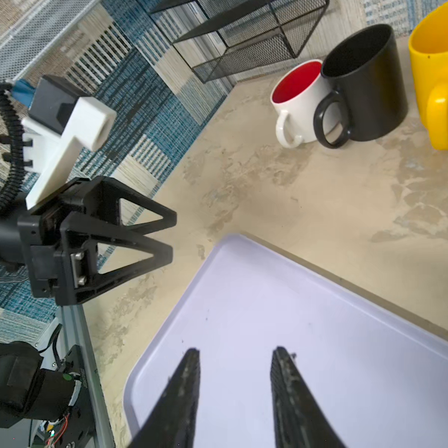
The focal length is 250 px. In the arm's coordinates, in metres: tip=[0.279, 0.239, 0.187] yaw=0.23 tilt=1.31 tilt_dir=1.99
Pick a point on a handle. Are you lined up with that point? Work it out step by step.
Handle: at (447, 129)
Spot straight below the gripper: (359, 426)
Error right in the picture ~ 0.153 m
Error up in the picture ~ 0.177 m
Picture right, in the arm's axes = (cos(yaw), sin(yaw)) = (cos(0.23), sin(0.23)) = (0.974, 0.228)
Picture up, in the arm's axes = (-sin(yaw), cos(yaw)) = (-0.228, 0.974)
Move = error right * picture right + error up * picture up = 0.153 * (0.974, 0.228) + 0.177 * (-0.228, 0.974) = (0.109, 0.207) m
Target = tip + move = (0.279, 0.239) + (0.109, 0.207) = (0.388, 0.446) m
Length of the move = sqrt(0.109**2 + 0.207**2) = 0.234 m
Lined up (within 0.02 m)? 0.234 >= 0.02, so no
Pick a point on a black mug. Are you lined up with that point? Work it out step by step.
Black mug: at (365, 69)
Spot straight below the gripper: (359, 426)
Error right in the picture ~ 0.127 m
Error up in the picture ~ 0.267 m
Picture right, in the arm's axes = (cos(yaw), sin(yaw)) = (cos(0.23), sin(0.23)) = (0.974, 0.228)
Picture up, in the arm's axes = (-sin(yaw), cos(yaw)) = (-0.228, 0.974)
Move = error right * picture right + error up * picture up = 0.127 * (0.974, 0.228) + 0.267 * (-0.228, 0.974) = (0.063, 0.289) m
Target = tip + move = (0.279, 0.239) + (0.063, 0.289) = (0.342, 0.528) m
Length of the move = sqrt(0.063**2 + 0.289**2) = 0.296 m
Lined up (within 0.02 m)? 0.296 >= 0.02, so no
